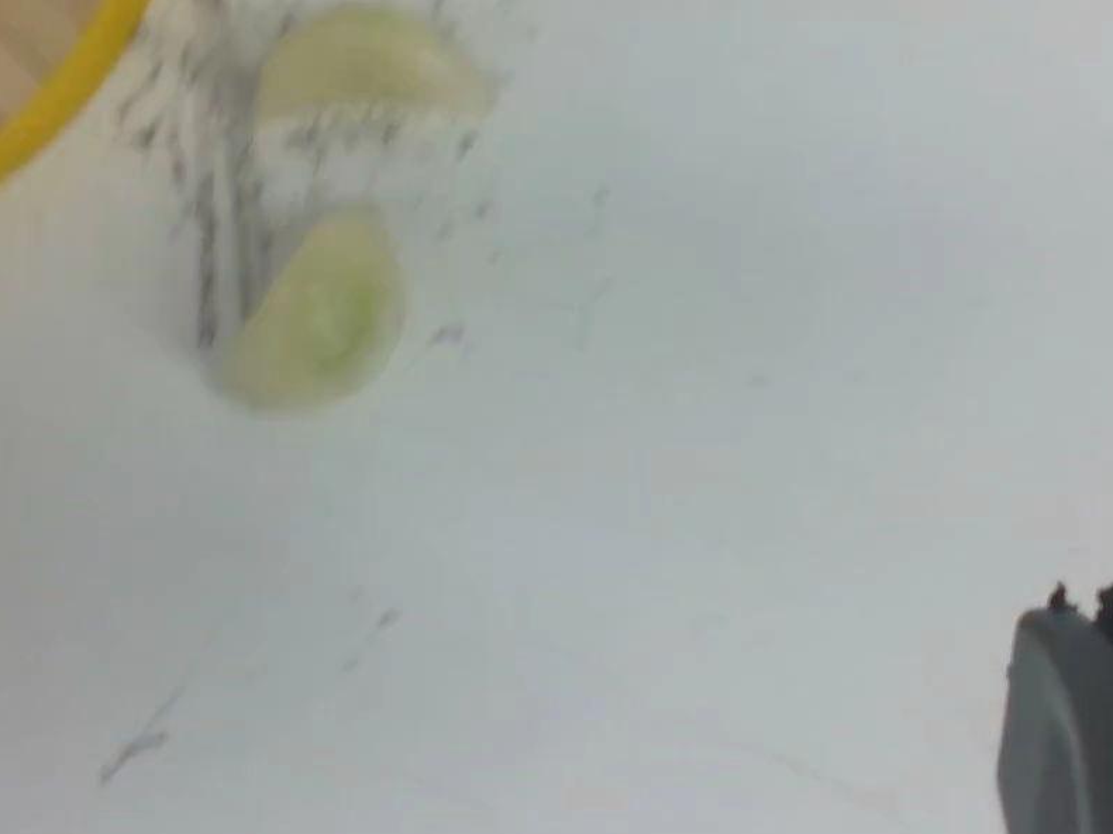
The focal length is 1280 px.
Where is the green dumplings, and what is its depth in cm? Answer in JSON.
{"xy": [316, 320], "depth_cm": 32.6}
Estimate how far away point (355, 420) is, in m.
0.315
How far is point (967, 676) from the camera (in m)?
0.275
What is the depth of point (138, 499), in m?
0.316
